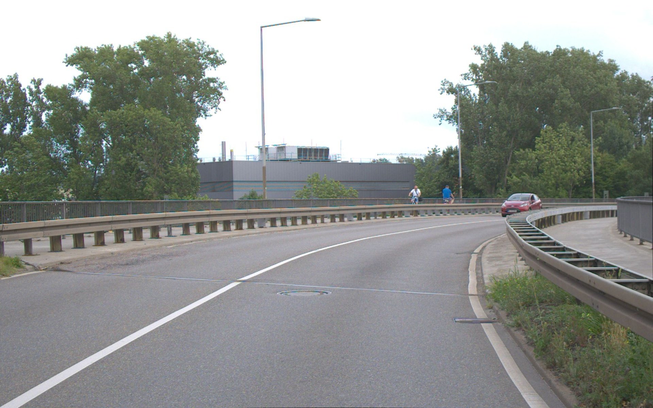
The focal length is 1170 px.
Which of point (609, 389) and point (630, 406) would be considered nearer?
point (630, 406)

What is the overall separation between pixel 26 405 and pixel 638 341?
436 cm

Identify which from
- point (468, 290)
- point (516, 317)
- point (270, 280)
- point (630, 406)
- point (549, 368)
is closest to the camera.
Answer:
point (630, 406)

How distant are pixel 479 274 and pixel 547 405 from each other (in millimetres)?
11147

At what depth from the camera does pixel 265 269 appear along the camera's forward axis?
1997 centimetres

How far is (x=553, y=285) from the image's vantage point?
43.5 feet

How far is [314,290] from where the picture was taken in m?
17.0

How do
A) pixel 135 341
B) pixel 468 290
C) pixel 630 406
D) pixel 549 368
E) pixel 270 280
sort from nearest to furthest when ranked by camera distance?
pixel 630 406
pixel 549 368
pixel 135 341
pixel 468 290
pixel 270 280

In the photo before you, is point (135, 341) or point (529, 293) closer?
point (135, 341)

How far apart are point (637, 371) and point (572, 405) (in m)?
0.54

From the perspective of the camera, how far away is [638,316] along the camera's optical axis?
865 cm

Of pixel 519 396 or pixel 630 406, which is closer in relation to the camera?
pixel 630 406

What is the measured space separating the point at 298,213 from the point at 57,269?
23.3 meters

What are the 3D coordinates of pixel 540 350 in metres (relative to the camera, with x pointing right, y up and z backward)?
(1.97, -1.36, -10.60)

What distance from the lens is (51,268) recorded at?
19.8 meters

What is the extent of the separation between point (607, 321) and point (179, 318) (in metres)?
5.30

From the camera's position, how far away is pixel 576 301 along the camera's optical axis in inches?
496

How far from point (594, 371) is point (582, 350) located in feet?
5.06

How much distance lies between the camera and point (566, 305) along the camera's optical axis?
42.0 feet

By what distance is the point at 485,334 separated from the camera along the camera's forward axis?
12.3 metres

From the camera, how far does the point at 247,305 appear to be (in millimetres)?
14832

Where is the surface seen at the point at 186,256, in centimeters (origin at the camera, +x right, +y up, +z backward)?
(-279, -113, -2356)

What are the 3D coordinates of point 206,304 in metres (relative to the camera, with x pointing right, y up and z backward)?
(-1.50, -1.32, -14.80)
